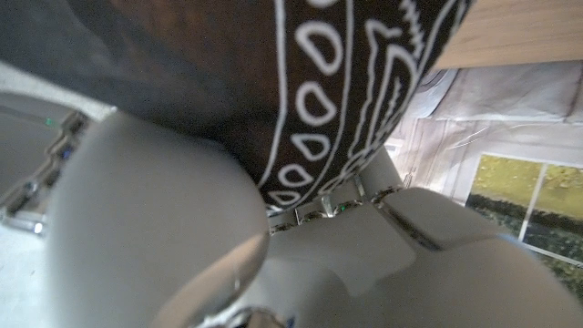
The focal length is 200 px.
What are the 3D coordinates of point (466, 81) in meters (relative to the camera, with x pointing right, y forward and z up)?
(0.379, 0.427, 0.170)

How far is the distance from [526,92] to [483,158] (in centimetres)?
12.2

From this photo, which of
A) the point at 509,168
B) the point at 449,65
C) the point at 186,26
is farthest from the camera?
the point at 449,65

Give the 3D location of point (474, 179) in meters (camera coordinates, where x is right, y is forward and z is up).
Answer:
(0.353, 0.382, -0.019)

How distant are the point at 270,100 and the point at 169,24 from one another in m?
0.024

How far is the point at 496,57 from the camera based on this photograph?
1.206 ft

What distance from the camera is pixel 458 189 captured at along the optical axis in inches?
15.59

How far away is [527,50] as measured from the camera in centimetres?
33.0

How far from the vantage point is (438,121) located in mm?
458

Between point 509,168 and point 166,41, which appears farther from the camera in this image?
point 509,168

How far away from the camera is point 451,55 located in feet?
1.311

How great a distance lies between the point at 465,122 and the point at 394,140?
0.143 m

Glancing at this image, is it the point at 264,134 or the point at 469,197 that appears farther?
the point at 469,197

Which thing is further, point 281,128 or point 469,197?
point 469,197

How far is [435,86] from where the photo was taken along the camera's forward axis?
47.2cm

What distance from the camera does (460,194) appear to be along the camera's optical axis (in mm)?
393

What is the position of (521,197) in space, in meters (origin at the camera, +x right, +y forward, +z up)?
(0.386, 0.334, -0.042)

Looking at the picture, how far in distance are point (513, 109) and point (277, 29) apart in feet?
1.724

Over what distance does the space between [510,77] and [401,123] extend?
0.637 ft

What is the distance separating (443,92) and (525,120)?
0.148m

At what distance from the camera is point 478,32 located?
1.088 feet

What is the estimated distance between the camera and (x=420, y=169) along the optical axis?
0.466 meters

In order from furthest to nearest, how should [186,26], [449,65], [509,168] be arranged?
[449,65]
[509,168]
[186,26]
